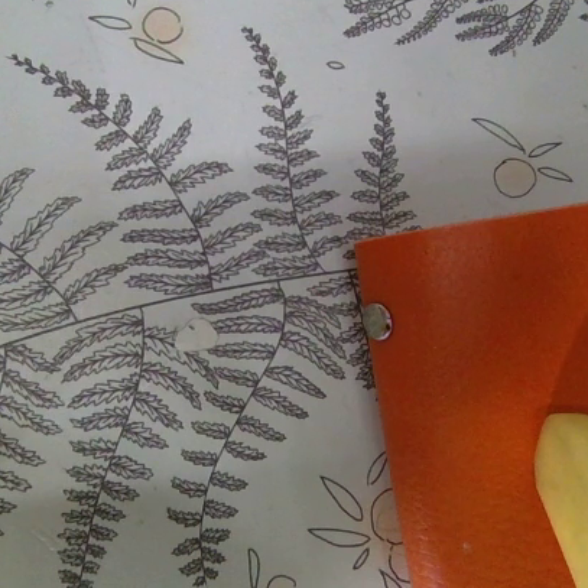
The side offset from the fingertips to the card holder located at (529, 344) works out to 4.5cm right.
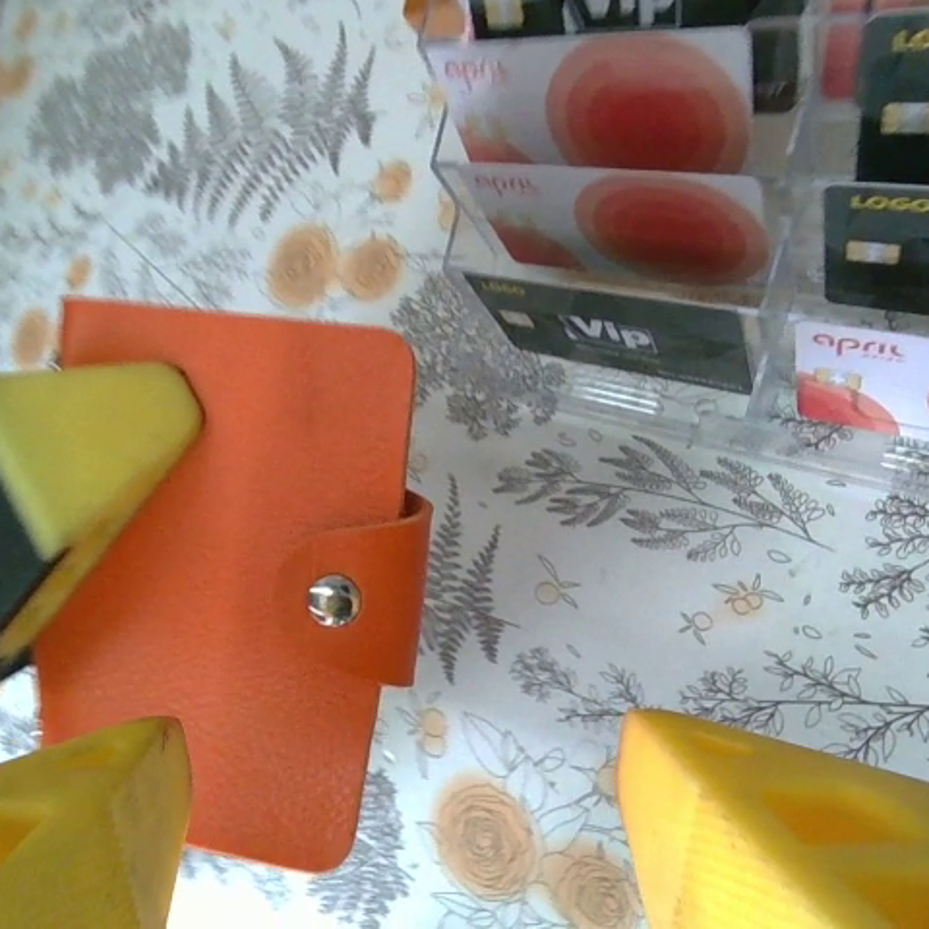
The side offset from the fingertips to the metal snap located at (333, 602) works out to 1.2cm left.
